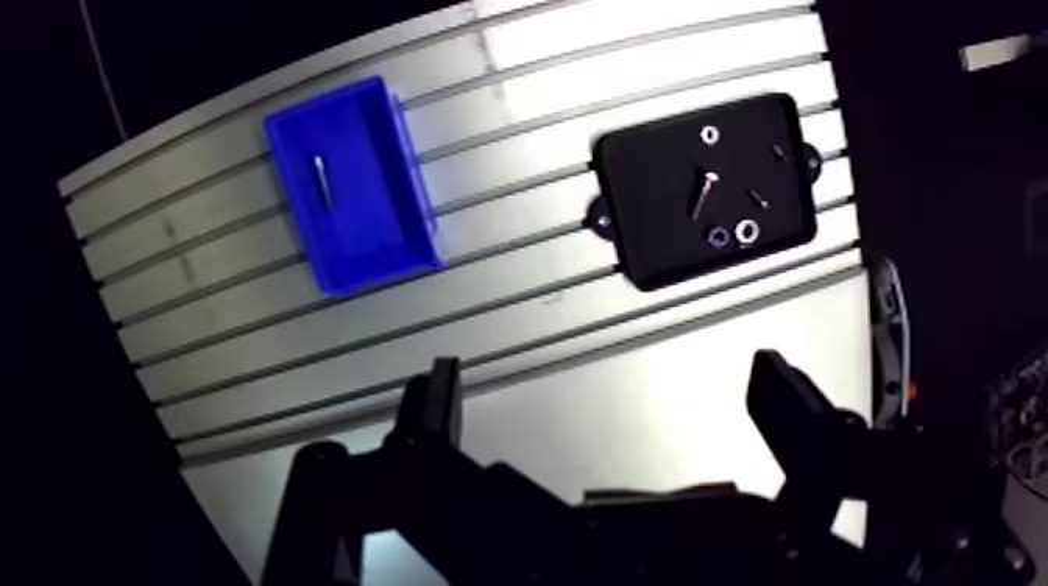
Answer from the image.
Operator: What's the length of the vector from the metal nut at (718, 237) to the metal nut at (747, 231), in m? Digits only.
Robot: 0.034
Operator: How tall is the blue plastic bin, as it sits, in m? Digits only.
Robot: 0.076
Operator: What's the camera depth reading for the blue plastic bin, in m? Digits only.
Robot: 0.513
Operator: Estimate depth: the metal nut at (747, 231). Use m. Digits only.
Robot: 0.542
